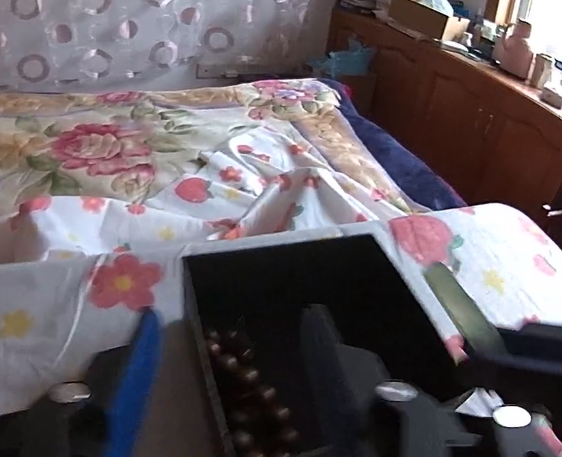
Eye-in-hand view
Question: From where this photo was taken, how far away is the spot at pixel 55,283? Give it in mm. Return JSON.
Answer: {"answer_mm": 254}

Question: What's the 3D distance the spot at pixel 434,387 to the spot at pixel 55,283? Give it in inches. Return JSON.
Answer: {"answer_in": 10.2}

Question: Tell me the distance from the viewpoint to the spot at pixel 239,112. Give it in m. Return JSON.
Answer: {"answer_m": 1.164}

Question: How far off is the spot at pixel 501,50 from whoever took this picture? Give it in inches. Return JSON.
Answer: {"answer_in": 55.5}

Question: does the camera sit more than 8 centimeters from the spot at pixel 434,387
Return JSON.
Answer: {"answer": true}

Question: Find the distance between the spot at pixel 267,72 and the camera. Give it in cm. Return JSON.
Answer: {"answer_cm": 201.9}

